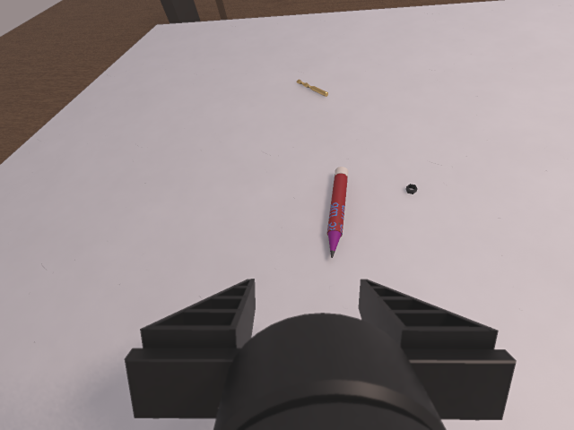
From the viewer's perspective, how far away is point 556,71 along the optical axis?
0.401 metres

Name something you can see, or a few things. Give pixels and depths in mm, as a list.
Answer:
- marker [337, 208]: 299 mm
- nut [411, 191]: 311 mm

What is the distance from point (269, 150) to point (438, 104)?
23.2 centimetres

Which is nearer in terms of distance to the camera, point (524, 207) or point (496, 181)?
point (524, 207)

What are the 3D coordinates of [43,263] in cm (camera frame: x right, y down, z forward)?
(-27.2, 5.5, 33.3)

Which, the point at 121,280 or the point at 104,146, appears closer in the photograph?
the point at 121,280

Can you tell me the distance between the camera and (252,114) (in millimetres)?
448

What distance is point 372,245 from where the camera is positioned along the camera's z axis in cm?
28.5

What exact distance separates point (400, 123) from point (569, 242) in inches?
8.44

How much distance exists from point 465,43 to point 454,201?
33.5cm

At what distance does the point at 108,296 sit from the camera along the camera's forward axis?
0.295 meters

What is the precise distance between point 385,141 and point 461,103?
122mm

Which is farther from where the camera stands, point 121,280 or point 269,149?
point 269,149

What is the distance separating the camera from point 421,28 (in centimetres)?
52.9

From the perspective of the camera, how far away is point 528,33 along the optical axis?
467 mm

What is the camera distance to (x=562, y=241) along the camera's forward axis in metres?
0.260

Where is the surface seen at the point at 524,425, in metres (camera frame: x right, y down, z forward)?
(0.152, 0.135, 0.191)

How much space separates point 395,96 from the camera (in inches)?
16.57
